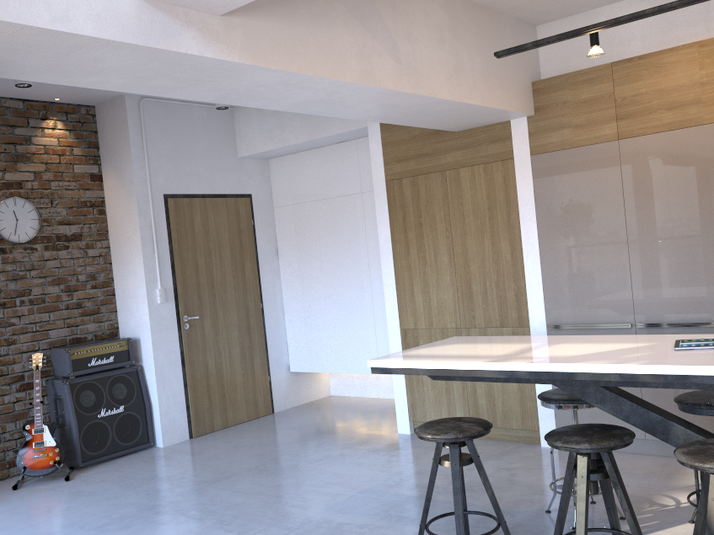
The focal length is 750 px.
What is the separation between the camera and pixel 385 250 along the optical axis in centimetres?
586

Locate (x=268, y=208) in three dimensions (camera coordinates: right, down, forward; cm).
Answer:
(-87, -58, 736)

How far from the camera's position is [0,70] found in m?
2.79

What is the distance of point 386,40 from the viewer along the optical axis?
377cm

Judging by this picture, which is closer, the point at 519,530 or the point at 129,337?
the point at 519,530

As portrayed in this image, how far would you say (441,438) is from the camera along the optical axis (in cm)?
322

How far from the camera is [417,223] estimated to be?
565cm

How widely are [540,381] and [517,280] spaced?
5.53ft

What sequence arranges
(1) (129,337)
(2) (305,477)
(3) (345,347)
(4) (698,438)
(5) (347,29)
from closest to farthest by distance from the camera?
(4) (698,438) < (5) (347,29) < (2) (305,477) < (1) (129,337) < (3) (345,347)

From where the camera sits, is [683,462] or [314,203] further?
[314,203]

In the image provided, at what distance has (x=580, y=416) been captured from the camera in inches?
194

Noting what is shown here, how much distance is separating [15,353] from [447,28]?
4.09m

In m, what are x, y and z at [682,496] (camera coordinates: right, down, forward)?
(1.72, 1.21, 3.91)

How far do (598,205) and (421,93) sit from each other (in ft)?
4.97

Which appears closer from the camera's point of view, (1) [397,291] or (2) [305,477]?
(2) [305,477]

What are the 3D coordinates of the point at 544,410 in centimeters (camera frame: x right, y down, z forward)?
(128, 98, 509)

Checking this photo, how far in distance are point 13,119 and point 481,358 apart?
14.6ft

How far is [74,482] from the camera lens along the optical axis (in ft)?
17.9

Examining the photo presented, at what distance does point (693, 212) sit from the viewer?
4375mm

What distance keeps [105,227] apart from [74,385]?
1.42 metres

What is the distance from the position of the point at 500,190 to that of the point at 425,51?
57.4 inches

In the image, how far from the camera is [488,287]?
17.4ft

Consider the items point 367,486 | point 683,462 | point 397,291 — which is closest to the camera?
point 683,462
